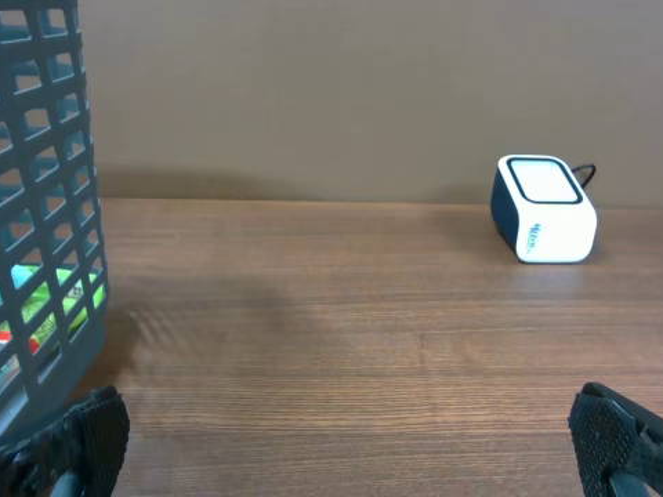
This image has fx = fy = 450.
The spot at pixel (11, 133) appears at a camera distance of 22.2 cm.
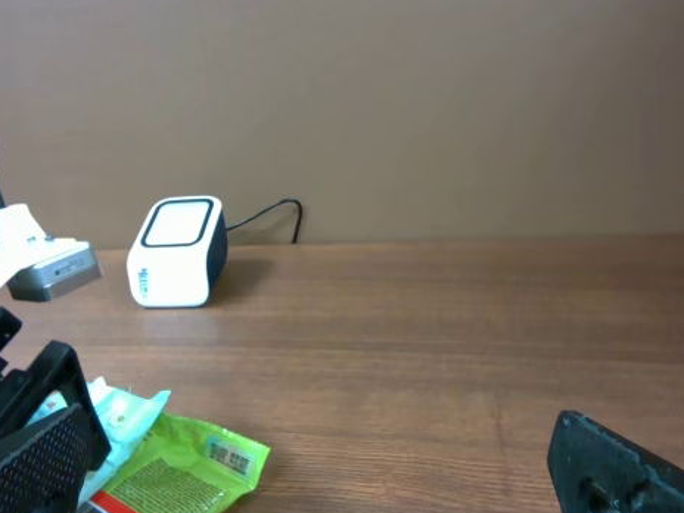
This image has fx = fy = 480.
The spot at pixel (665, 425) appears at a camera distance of 32.8 cm.
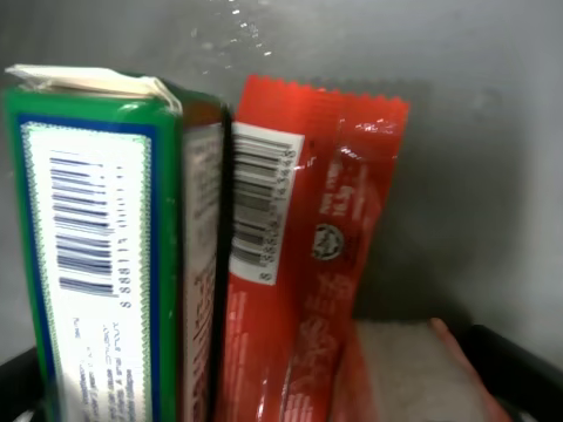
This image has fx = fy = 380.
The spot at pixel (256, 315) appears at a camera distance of 8.4 cm.
